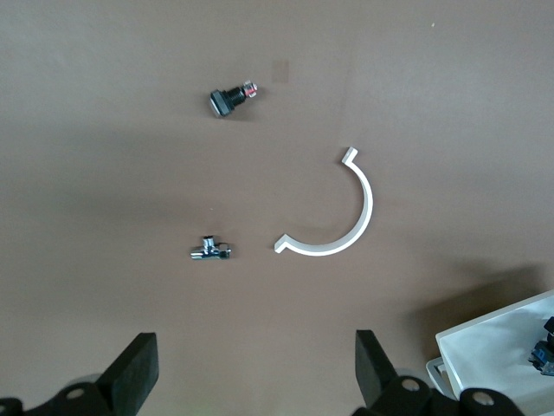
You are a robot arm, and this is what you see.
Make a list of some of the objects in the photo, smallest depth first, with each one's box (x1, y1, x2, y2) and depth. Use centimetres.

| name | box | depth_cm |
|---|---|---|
| white curved plastic part | [274, 147, 373, 257] | 52.6 |
| white plastic bin | [436, 290, 554, 416] | 52.6 |

